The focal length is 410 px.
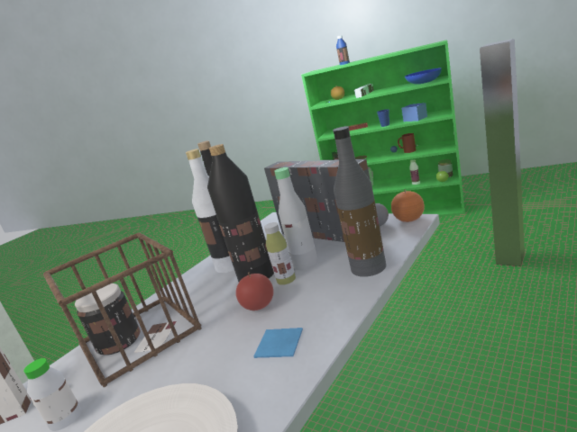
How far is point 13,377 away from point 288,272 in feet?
1.67

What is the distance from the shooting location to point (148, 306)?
938 mm

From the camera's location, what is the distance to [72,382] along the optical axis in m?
0.76

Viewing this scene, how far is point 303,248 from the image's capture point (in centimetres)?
91.7

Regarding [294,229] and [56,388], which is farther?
[294,229]

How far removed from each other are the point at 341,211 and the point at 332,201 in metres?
0.18

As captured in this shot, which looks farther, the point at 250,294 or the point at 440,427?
the point at 440,427

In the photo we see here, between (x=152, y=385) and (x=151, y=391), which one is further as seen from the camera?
(x=152, y=385)

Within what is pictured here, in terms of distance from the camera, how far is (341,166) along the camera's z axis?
0.79 meters

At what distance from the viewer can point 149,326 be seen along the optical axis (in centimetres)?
87.7

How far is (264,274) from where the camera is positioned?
92.9 cm

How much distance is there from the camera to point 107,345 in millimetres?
799

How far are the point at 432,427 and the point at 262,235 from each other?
0.77m

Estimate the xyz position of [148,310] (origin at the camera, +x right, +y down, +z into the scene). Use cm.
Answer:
(-31.2, 21.0, 94.2)

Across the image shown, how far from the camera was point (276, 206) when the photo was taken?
44.64 inches

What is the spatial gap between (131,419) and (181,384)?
81mm

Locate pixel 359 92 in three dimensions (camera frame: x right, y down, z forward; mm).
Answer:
(402, -703, 2322)
